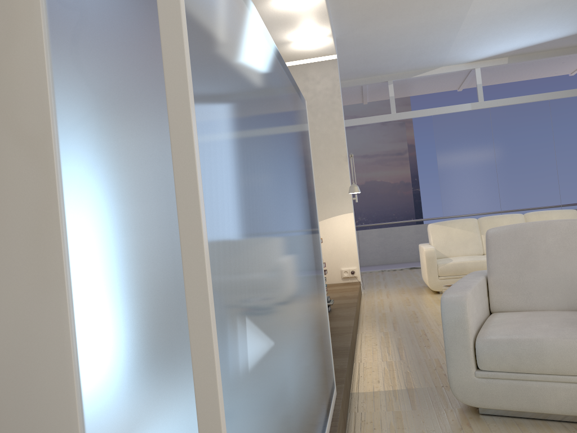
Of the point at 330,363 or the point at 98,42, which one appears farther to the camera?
the point at 330,363

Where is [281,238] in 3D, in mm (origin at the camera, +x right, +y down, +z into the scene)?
(-19, 59, 1356)

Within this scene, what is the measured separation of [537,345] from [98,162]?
6.88 ft

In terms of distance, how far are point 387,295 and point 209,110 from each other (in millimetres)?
5781

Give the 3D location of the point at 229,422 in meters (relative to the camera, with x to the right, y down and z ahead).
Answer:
(-0.09, 0.31, 0.76)

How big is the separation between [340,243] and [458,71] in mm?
4550

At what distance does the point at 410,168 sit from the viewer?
16625 millimetres

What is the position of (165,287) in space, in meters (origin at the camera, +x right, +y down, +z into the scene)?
(-0.18, 0.10, 0.74)

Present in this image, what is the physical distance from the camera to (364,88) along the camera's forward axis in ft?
31.4

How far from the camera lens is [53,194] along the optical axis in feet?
2.50

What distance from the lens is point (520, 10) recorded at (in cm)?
679

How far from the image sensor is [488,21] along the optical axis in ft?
23.2

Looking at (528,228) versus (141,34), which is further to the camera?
(528,228)

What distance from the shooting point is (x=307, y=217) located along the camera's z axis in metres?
1.98

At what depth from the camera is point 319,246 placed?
228 cm

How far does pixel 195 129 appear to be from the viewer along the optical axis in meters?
0.74

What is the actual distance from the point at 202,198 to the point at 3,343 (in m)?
0.39

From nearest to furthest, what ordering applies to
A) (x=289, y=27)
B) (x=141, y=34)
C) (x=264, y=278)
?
(x=141, y=34), (x=264, y=278), (x=289, y=27)

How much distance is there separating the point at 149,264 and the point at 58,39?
0.38 meters

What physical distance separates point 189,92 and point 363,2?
19.4ft

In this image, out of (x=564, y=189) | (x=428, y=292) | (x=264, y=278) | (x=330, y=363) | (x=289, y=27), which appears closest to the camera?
(x=264, y=278)

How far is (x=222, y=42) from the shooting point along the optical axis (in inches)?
37.7

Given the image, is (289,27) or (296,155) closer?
(296,155)
